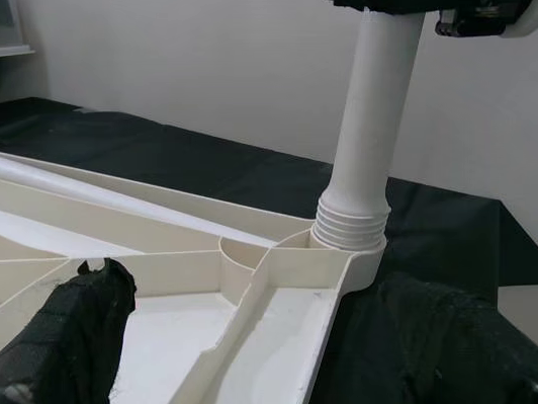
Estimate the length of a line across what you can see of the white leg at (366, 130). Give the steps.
Real size ≈ 16.3 cm
Edges: (346, 249), (387, 15)
Size in pixels = √((387 − 346)² + (249 − 15)²) = 238 px
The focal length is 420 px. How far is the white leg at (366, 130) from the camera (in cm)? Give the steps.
Distance = focal length × real size / size in pixels = 420 × 16.3 / 238 = 28.8 cm
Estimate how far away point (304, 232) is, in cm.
35.0
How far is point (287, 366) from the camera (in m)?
0.247
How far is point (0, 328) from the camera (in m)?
0.208
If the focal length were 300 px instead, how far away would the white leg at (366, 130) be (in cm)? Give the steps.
Distance = focal length × real size / size in pixels = 300 × 16.3 / 238 = 20.5 cm
